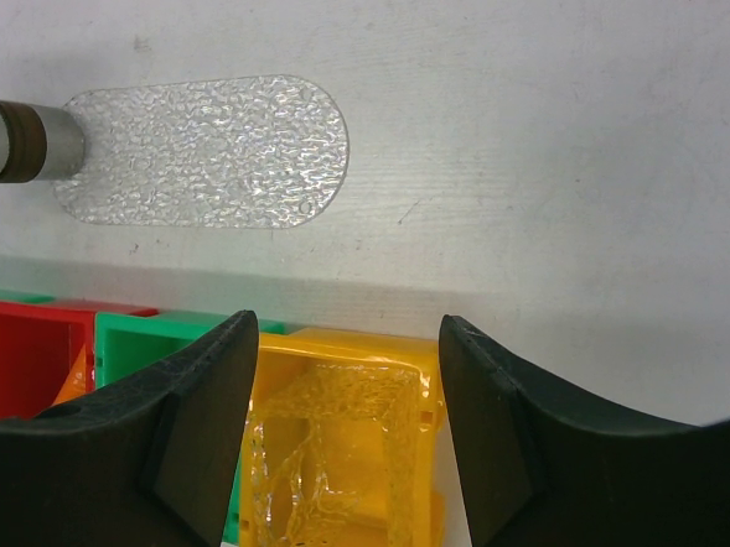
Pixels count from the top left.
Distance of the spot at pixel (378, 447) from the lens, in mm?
I'd estimate 359 mm.
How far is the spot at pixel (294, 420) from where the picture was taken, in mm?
The camera is 345 mm from the spot at pixel (294, 420).
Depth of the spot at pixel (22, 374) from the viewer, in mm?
I'd say 403 mm.
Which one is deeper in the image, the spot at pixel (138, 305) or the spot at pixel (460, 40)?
The spot at pixel (138, 305) is more distant.
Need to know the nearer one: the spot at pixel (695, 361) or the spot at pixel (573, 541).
The spot at pixel (573, 541), it seems.
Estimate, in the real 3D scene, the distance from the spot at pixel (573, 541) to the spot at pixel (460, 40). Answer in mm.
326 mm or so.
